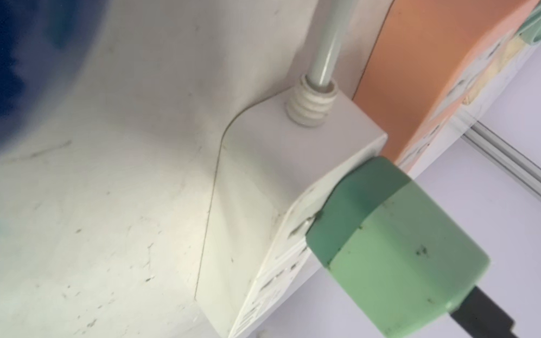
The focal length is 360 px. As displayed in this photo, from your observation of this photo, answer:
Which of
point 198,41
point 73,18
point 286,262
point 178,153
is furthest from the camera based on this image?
point 286,262

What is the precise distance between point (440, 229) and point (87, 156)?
103 millimetres

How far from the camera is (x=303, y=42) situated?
11.1cm

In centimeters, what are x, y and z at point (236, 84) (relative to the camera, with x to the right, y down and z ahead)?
(-1.0, -2.2, 10.2)

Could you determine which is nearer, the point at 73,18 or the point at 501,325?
the point at 73,18

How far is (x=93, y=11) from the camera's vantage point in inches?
2.30

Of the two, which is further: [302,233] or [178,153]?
[302,233]

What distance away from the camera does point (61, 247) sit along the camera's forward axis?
0.097 meters

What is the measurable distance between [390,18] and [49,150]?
120 millimetres

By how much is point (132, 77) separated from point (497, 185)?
0.796 m

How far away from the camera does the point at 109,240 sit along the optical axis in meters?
0.112

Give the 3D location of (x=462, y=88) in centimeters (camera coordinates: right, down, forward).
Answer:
(7.9, -3.2, 16.0)

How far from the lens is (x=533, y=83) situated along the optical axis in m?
0.591

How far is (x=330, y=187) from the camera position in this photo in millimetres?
125

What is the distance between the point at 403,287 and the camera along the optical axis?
0.122 metres

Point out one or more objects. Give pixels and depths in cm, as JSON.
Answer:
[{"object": "white power strip", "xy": [267, 184], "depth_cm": 11.3}, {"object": "mint-green adapter", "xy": [396, 252], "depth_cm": 11.8}]

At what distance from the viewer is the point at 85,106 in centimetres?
7.0

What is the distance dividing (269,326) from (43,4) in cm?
71.3
